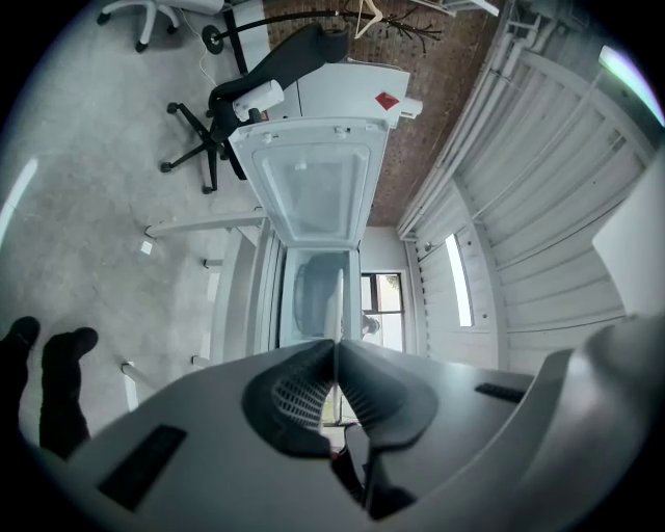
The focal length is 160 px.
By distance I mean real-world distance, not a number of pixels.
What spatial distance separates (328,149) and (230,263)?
0.487m

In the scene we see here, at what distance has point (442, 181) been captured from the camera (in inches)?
66.93

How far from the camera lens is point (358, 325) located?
0.396m

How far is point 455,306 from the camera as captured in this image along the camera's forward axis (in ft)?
6.235

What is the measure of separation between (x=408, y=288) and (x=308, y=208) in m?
3.135

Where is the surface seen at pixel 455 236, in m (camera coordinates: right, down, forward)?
(1.440, -0.311, 1.561)

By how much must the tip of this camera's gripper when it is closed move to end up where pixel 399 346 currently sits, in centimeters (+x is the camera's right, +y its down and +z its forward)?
(129.1, 159.8, 262.0)

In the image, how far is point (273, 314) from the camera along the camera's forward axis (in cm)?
40.9

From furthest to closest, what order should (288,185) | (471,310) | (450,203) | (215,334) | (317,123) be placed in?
1. (450,203)
2. (471,310)
3. (215,334)
4. (288,185)
5. (317,123)

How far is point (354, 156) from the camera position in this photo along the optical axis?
0.700 feet

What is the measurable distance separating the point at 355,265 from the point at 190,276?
0.980 meters

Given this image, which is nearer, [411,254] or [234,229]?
[234,229]

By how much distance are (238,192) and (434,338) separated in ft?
11.312

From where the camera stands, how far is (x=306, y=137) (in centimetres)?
18.6

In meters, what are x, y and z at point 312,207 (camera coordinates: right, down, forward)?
(-0.046, -0.121, 0.328)

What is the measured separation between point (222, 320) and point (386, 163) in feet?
7.975

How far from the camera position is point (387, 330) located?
9.332ft

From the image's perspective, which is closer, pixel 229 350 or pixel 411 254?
pixel 229 350

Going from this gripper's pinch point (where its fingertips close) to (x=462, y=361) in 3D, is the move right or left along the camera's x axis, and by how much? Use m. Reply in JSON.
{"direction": "right", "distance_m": 1.778}

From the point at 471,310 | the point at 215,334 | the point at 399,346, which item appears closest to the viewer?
the point at 215,334

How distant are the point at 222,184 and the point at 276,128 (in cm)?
122.0

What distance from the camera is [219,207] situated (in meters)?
0.998

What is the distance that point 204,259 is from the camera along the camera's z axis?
0.869m

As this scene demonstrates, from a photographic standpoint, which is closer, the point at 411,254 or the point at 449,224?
the point at 449,224

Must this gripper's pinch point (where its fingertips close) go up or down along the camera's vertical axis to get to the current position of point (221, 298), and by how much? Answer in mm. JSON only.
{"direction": "down", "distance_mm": 67}

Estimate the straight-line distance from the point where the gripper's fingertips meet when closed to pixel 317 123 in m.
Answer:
0.253

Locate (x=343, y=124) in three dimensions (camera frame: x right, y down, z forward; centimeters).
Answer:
(1.4, -18.7, 17.0)
